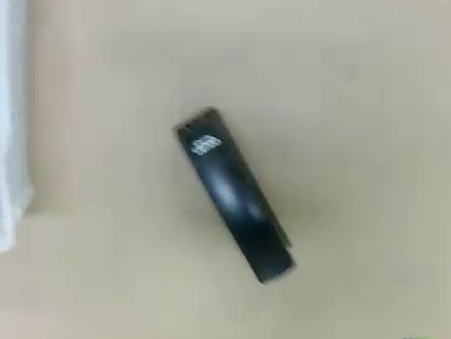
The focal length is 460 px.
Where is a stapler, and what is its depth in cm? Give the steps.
Position in the image: (234, 195)
Edge pixels: (193, 117), (280, 274)
Apparent size = sqrt((280 - 193)^2 + (274 - 117)^2) = 179 px
Physical size: about 11.4 cm
Distance from the camera = focal length * physical size / apparent size = 460 * 11.4 / 179 = 29.3 cm
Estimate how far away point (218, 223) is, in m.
0.324
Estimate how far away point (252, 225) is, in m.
0.280
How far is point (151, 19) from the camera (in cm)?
27.4
